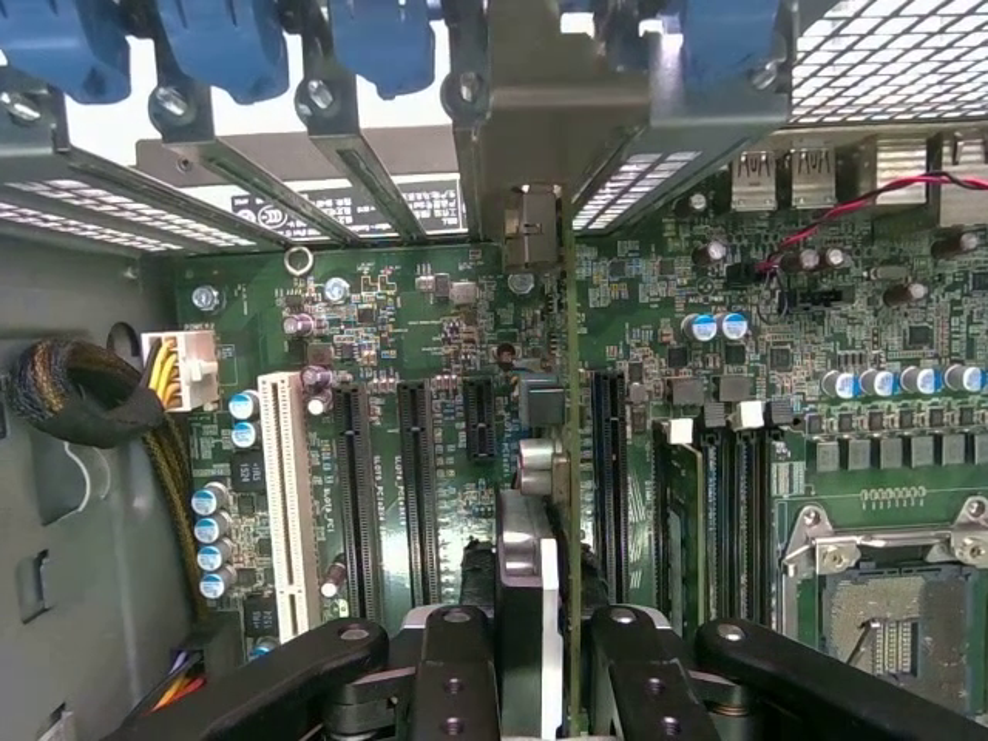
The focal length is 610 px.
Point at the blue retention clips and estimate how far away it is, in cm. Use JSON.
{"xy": [378, 37], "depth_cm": 7.3}
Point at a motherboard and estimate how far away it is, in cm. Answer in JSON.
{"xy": [419, 309], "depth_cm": 19.3}
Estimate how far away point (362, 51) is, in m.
0.074
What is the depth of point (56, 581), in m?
0.146
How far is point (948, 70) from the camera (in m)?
0.123
